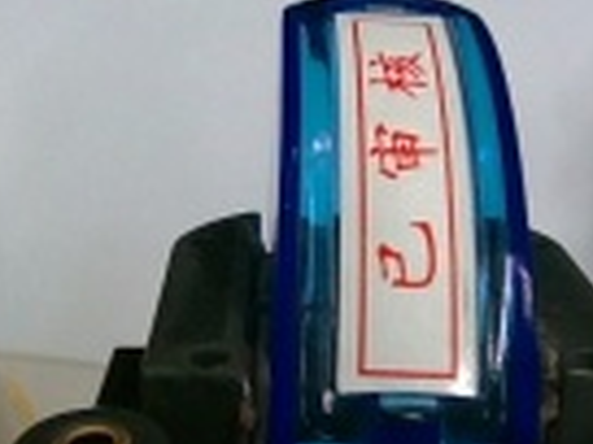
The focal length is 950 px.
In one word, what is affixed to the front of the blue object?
Label

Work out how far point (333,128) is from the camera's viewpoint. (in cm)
7.7 centimeters

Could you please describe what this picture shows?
The picture shows a glossy blue, partly translucent object bearing a white label with red Chinese characters and a red border, with dark parts on either side of it and a plain pale background.

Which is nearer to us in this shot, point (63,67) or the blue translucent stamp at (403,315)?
the blue translucent stamp at (403,315)

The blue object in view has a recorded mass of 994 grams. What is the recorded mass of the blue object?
994 grams

